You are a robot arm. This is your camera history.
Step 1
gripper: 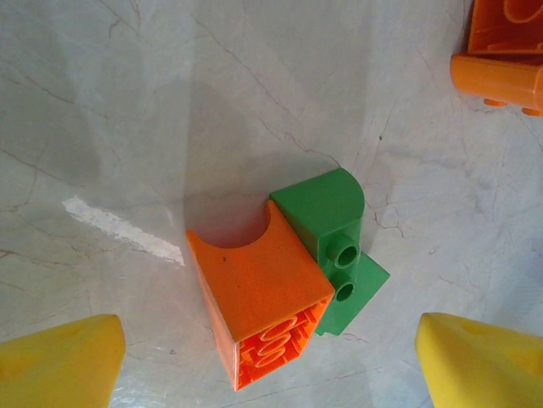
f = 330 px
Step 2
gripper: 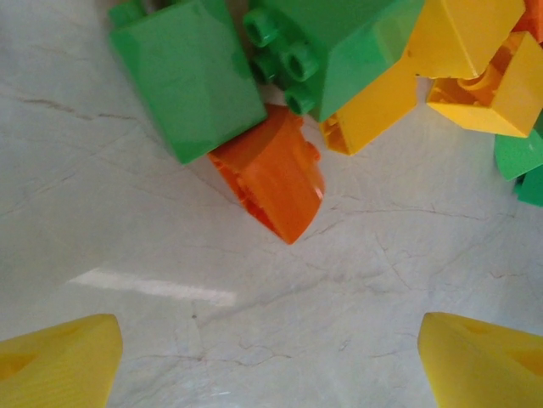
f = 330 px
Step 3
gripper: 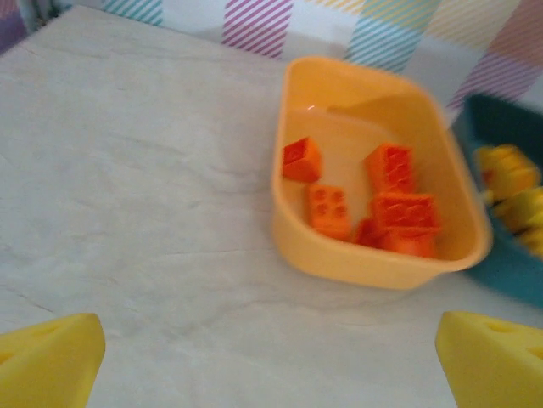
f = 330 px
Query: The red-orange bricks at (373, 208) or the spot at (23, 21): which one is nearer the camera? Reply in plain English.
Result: The red-orange bricks at (373, 208) is closer to the camera.
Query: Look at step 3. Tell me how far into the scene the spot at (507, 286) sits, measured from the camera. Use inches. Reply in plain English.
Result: 10.7 inches or so.
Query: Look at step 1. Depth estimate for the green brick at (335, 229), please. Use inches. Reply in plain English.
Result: Around 3.8 inches.
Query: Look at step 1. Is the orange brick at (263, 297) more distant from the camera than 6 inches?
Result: no
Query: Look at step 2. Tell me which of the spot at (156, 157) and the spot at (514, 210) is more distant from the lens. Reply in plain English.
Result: The spot at (514, 210) lies farther out.
